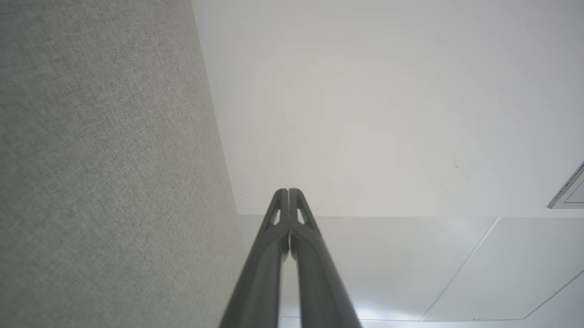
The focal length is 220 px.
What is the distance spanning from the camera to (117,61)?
0.163 metres

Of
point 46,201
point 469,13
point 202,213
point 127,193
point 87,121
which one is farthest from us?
point 469,13

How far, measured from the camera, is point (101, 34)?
0.148 meters

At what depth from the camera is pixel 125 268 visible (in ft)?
0.564

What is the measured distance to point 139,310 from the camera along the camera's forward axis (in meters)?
0.186

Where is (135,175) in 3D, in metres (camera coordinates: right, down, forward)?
(-0.131, 0.002, 0.183)

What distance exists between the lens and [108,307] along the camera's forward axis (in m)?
0.155

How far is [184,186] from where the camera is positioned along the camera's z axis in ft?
0.871

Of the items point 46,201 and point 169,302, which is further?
point 169,302

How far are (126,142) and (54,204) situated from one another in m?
0.068

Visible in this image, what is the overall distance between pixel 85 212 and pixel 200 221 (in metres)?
0.173

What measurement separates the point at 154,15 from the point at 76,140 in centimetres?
15.7

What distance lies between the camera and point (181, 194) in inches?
10.17

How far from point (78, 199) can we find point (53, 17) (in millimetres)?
107

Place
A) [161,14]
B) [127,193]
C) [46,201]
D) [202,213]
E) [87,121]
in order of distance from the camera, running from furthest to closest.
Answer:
[202,213]
[161,14]
[127,193]
[87,121]
[46,201]

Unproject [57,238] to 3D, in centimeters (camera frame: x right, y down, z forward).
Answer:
(-13.7, 3.8, 12.2)

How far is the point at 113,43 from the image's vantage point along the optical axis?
15.9cm

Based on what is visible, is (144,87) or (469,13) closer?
(144,87)

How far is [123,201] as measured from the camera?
17.0cm

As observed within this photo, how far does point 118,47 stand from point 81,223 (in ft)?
0.434

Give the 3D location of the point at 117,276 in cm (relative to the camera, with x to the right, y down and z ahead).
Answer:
(-13.4, 7.8, 16.3)

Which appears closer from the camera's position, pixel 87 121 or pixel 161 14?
pixel 87 121

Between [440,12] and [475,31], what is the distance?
3.33 inches
